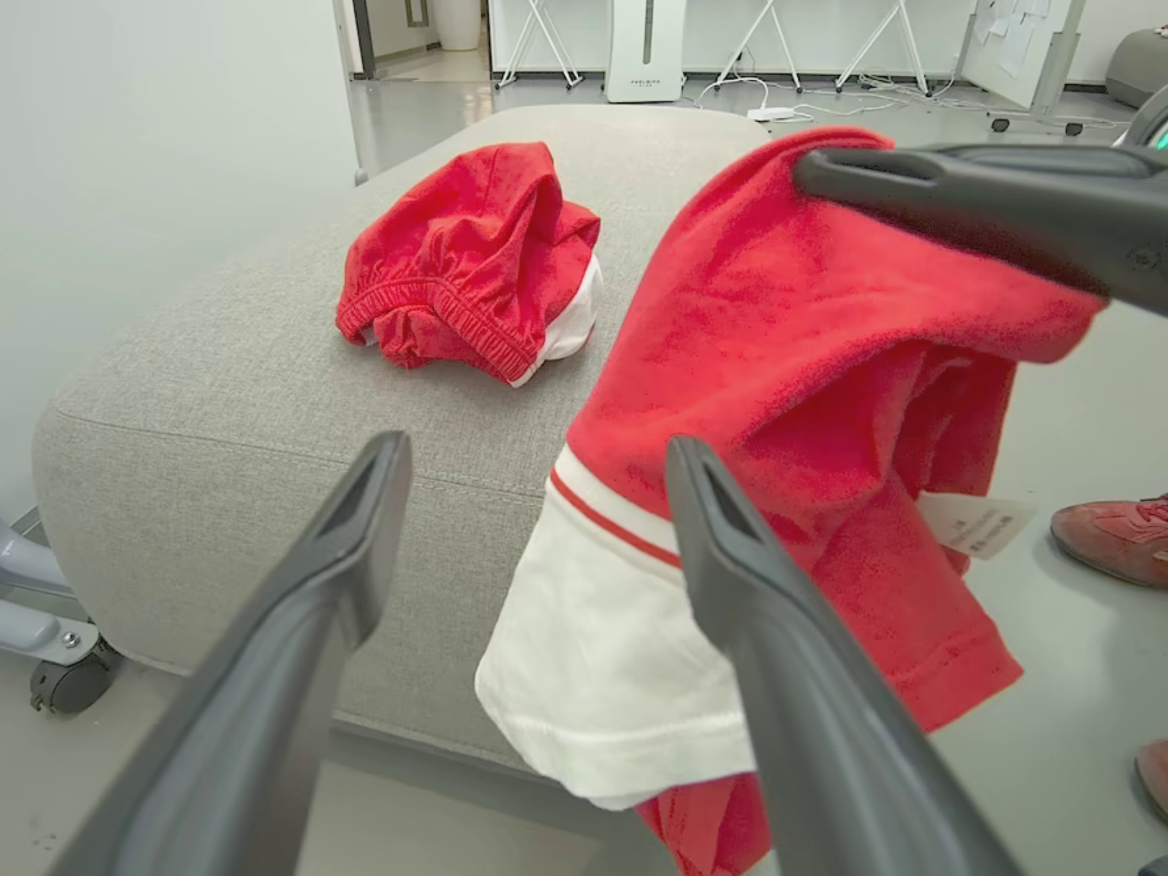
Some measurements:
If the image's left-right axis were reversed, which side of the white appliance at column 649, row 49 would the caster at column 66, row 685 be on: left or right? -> right
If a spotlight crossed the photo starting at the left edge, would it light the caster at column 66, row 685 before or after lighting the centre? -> before
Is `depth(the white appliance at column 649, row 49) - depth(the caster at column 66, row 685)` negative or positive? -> positive
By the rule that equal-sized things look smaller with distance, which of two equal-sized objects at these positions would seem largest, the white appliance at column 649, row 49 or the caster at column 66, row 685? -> the caster
